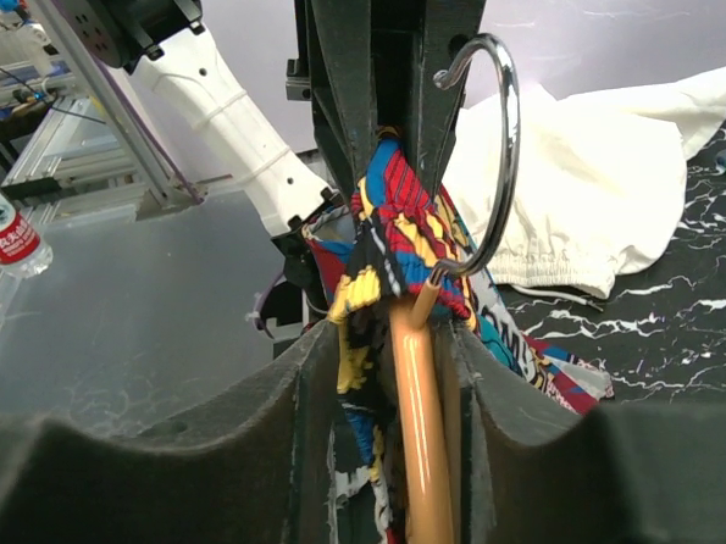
### For this image, is the spot at pixel x=406, y=388 less than 30 cm away from the camera?
Yes

### Is the spot at pixel x=464, y=405 out past 6 cm from the camera?
Yes

### Which is nearer to the camera, would you say: the spot at pixel x=546, y=404 or the spot at pixel x=200, y=51?
The spot at pixel x=546, y=404, by the look of it.

### Say which is nearer to the lens: the spot at pixel x=477, y=167 or the spot at pixel x=582, y=226.
The spot at pixel x=582, y=226, by the look of it.

### Roughly how far is the spot at pixel x=477, y=167 from the spot at pixel x=464, y=405 in the actual scene?
Roughly 63.5 cm.

### Check: the spot at pixel x=620, y=259 nearer than 100 cm to camera?
Yes

